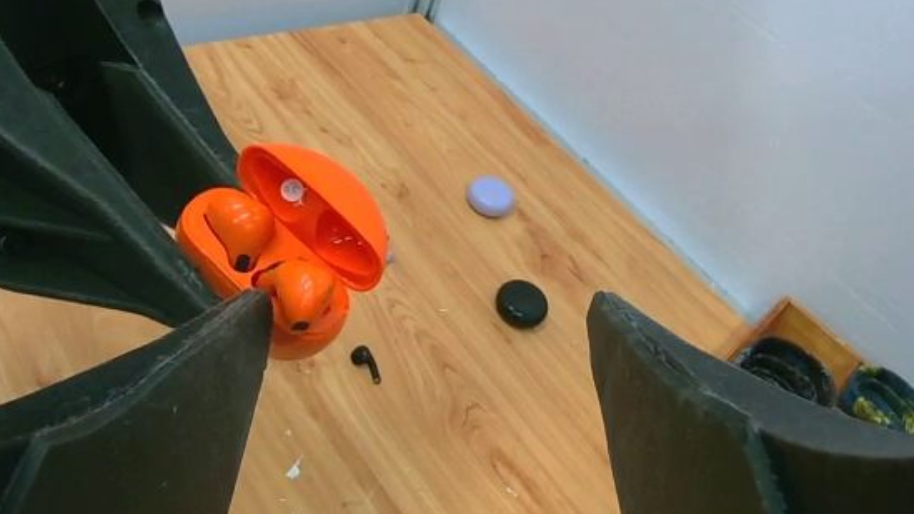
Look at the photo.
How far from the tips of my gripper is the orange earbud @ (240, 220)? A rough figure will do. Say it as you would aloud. Five centimetres
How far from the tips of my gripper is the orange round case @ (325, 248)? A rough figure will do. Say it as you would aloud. Four centimetres
